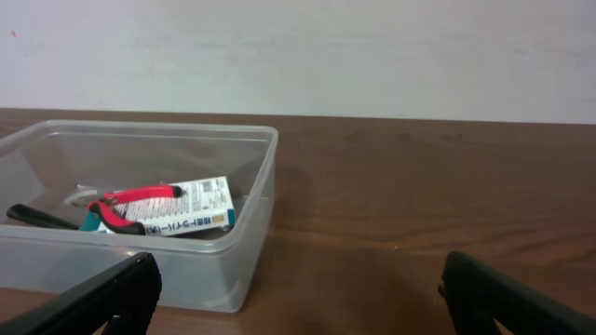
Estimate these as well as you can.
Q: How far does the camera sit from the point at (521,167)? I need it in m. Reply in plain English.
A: The point at (521,167) is at a depth of 0.440 meters.
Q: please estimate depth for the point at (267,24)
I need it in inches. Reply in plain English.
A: The distance from the camera to the point at (267,24) is 21.2 inches.
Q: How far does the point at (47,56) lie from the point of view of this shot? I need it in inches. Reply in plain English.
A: The estimated depth of the point at (47,56) from the camera is 25.1 inches.
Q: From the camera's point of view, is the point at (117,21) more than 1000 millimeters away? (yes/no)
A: no
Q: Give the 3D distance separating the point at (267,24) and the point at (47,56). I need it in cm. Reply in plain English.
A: The distance from the point at (267,24) to the point at (47,56) is 49.1 centimeters.
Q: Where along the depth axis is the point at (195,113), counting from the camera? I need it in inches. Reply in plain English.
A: From the viewpoint of this photo, the point at (195,113) is 25.6 inches away.
